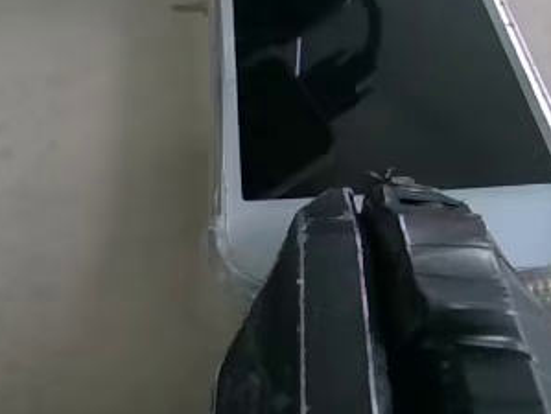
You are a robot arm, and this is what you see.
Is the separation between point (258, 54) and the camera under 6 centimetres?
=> no
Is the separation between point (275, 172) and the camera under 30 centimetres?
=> yes
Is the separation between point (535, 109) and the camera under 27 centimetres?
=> yes
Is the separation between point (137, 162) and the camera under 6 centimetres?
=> no
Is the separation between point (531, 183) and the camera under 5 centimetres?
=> no
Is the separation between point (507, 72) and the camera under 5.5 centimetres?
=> no
